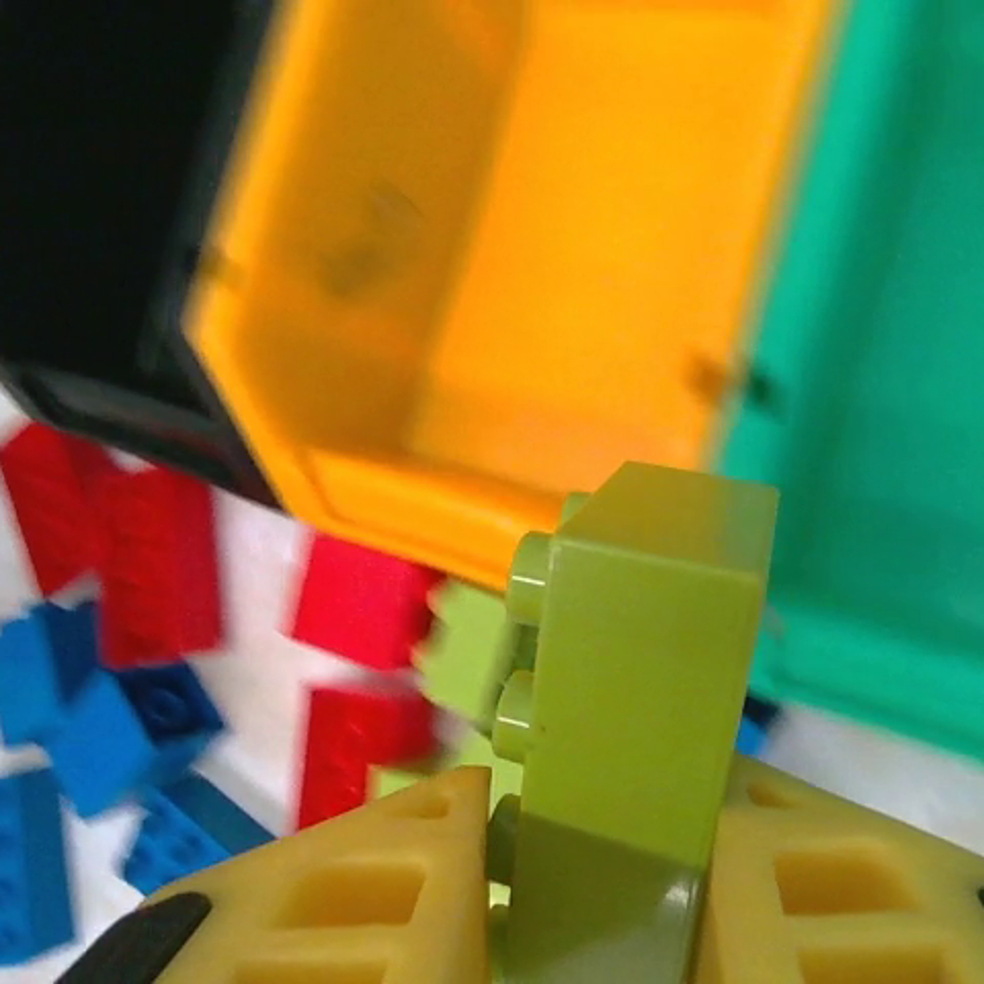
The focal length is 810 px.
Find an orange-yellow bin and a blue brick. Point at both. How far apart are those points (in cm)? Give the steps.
Orange-yellow bin: pixel (476, 292), depth ≈ 24.3 cm
Blue brick: pixel (138, 726), depth ≈ 24.4 cm
Gap in the image plane ≈ 16.7 cm
Depth gap = 24.4 - 24.3 = 0.1 cm
Distance = √(gap in the image plane² + depth gap²) = √(16.7² + 0.1²) = 16.7 cm
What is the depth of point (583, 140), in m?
0.234
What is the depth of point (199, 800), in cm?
25.9
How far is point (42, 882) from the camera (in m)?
0.280
